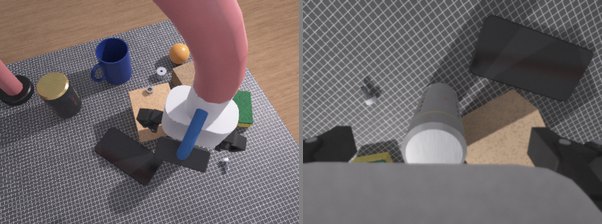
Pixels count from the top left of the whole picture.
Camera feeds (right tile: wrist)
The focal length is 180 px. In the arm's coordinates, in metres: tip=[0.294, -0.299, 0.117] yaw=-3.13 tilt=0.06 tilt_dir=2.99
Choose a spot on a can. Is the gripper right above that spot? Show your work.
Can: pixel (436, 129)
Spot straight below the gripper: (443, 79)
Offset right in the image: about -0.004 m
Offset up in the image: about -0.007 m
Image right, in the arm's axes = (cos(yaw), sin(yaw)) = (cos(-3.13), sin(-3.13)) = (-1.000, -0.012)
Image up, in the arm's axes = (-sin(yaw), cos(yaw)) = (0.012, -1.000)
Move = offset right * image right + offset up * image up = -0.004 * (-1.000, -0.012) + (-0.007) * (0.012, -1.000) = (0.004, 0.007) m
New position = tip + move = (0.294, -0.299) + (0.004, 0.007) = (0.298, -0.292) m
Distance to move = sqrt(0.004^2 + 0.007^2) = 0.008 m
Lined up (within 0.02 m)? 0.008 < 0.02, so yes
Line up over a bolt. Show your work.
Bolt: pixel (368, 96)
Spot straight below the gripper: (443, 79)
Offset right in the image: about -0.105 m
Offset up in the image: about -0.018 m
Image right, in the arm's axes = (cos(yaw), sin(yaw)) = (cos(-3.13), sin(-3.13)) = (-1.000, -0.012)
Image up, in the arm's axes = (-sin(yaw), cos(yaw)) = (0.012, -1.000)
Move = offset right * image right + offset up * image up = -0.105 * (-1.000, -0.012) + (-0.018) * (0.012, -1.000) = (0.105, 0.019) m
New position = tip + move = (0.294, -0.299) + (0.105, 0.019) = (0.399, -0.280) m
Distance to move = sqrt(0.105^2 + 0.019^2) = 0.107 m
Lined up to begin with (within 0.02 m)? 0.107 >= 0.02, so no
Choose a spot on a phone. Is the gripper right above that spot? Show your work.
Phone: pixel (528, 59)
Spot straight below the gripper: (443, 79)
Offset right in the image: about 0.114 m
Offset up in the image: about 0.028 m
Image right, in the arm's axes = (cos(yaw), sin(yaw)) = (cos(-3.13), sin(-3.13)) = (-1.000, -0.012)
Image up, in the arm's axes = (-sin(yaw), cos(yaw)) = (0.012, -1.000)
Move = offset right * image right + offset up * image up = 0.114 * (-1.000, -0.012) + 0.028 * (0.012, -1.000) = (-0.114, -0.029) m
New position = tip + move = (0.294, -0.299) + (-0.114, -0.029) = (0.180, -0.328) m
Distance to move = sqrt((-0.114)^2 + (-0.029)^2) = 0.118 m
Lined up (within 0.02 m)? 0.118 >= 0.02, so no
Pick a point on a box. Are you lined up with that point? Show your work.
Box: pixel (501, 130)
Spot straight below the gripper: (443, 79)
Offset right in the image: about 0.063 m
Offset up in the image: about -0.040 m
Image right, in the arm's axes = (cos(yaw), sin(yaw)) = (cos(-3.13), sin(-3.13)) = (-1.000, -0.012)
Image up, in the arm's axes = (-sin(yaw), cos(yaw)) = (0.012, -1.000)
Move = offset right * image right + offset up * image up = 0.063 * (-1.000, -0.012) + (-0.040) * (0.012, -1.000) = (-0.063, 0.039) m
New position = tip + move = (0.294, -0.299) + (-0.063, 0.039) = (0.231, -0.260) m
Distance to move = sqrt((-0.063)^2 + 0.039^2) = 0.074 m
Lined up (within 0.02 m)? 0.074 >= 0.02, so no
